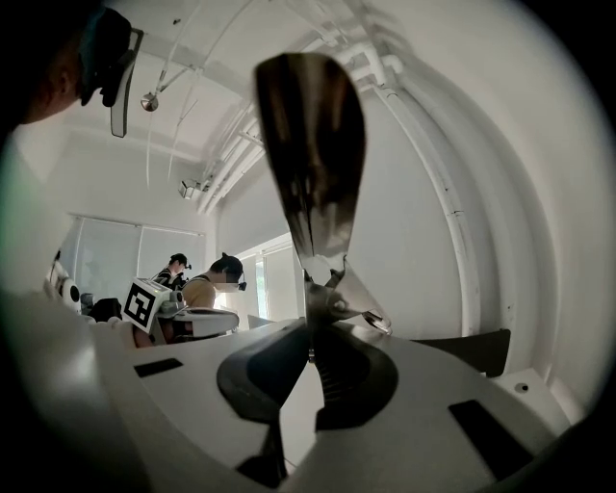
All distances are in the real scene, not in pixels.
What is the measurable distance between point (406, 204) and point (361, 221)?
28.1 centimetres

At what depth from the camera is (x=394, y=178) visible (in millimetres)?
747

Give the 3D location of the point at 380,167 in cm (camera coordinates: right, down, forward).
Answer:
(44.4, -49.6, 80.0)

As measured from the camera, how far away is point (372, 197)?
82.5 cm

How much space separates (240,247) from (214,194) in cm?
100.1

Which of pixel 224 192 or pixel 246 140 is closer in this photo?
pixel 246 140

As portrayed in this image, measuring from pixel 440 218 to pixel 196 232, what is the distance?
3.129m

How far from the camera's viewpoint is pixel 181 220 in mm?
2029

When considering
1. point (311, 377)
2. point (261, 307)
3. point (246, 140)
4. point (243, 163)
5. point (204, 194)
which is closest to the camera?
point (311, 377)

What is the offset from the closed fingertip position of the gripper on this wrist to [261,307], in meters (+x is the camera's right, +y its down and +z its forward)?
(-0.593, 0.708, 1.547)

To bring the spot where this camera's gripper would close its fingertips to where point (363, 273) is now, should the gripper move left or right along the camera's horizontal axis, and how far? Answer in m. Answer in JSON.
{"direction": "right", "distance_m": 0.324}

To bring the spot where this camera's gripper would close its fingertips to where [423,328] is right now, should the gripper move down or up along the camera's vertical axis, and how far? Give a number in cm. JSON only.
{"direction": "down", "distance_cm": 38.3}

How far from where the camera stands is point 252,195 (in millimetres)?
1724

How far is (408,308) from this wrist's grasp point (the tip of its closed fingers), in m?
0.810

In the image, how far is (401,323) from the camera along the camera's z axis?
0.660 metres

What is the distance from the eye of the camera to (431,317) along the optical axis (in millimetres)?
570

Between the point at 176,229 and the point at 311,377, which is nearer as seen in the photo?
the point at 311,377

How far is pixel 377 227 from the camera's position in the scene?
799 mm

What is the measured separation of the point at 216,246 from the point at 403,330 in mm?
2892

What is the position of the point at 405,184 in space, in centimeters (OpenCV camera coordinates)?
(54.3, -34.9, 70.5)

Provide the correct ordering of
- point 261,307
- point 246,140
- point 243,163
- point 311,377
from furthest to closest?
point 261,307 > point 243,163 > point 246,140 > point 311,377

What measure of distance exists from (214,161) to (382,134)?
1.990m

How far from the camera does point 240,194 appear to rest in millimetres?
1976

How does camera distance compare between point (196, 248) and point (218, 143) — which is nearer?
point (218, 143)

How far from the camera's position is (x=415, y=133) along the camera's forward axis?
603 mm

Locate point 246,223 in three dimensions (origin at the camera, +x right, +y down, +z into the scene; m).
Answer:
(-0.803, -0.277, 1.745)

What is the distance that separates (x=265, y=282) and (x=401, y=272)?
1.415m
